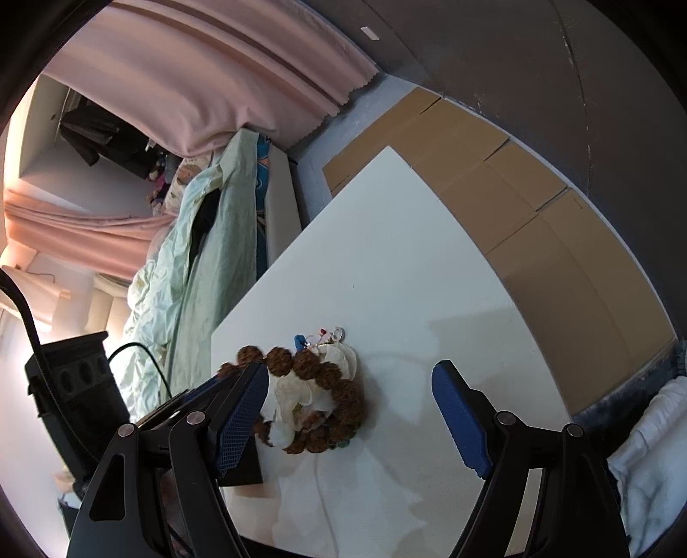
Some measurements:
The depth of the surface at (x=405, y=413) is 16 centimeters.
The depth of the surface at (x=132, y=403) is 95 centimeters.
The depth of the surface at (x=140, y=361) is 89 centimeters.
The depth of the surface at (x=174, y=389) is 59 centimeters.
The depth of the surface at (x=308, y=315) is 27 centimeters.
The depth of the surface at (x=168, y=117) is 98 centimeters.
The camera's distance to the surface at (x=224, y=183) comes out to 85 centimeters.
